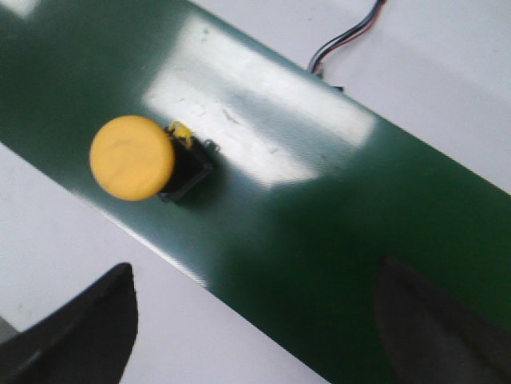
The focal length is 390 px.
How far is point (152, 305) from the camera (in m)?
0.32
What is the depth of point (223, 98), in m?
0.24
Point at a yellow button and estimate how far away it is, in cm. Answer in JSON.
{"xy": [132, 159], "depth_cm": 17.3}
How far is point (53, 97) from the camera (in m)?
0.26
